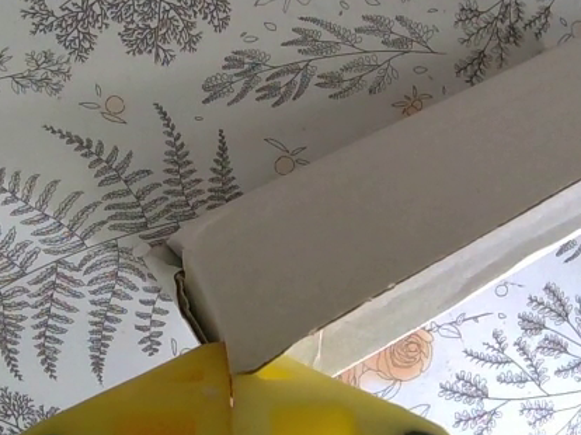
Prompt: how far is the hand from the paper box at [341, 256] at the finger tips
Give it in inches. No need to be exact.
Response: My estimate: 1 inch.

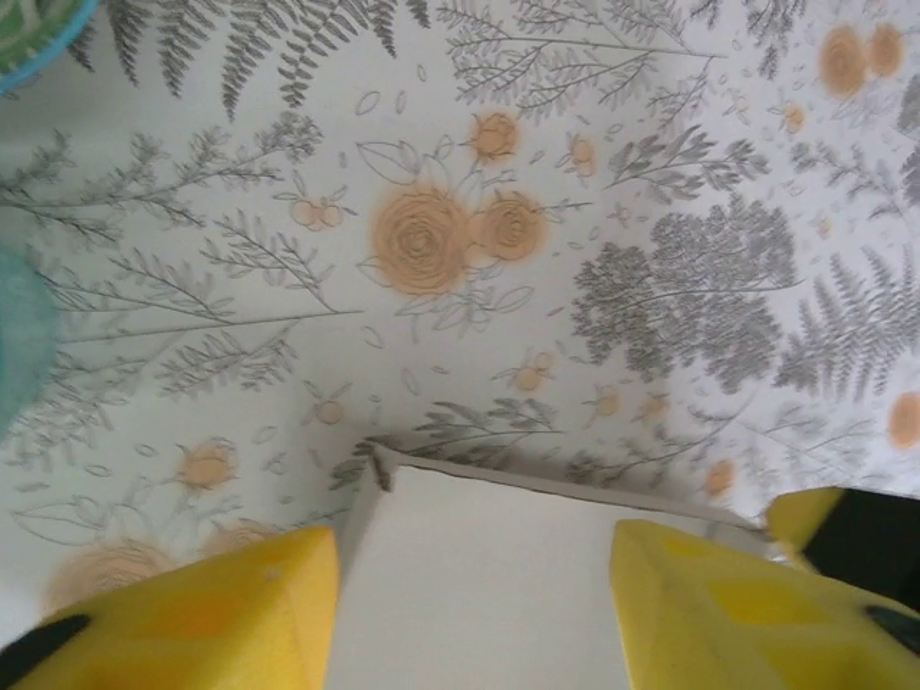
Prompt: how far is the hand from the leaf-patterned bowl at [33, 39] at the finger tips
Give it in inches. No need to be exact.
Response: My estimate: 6 inches.

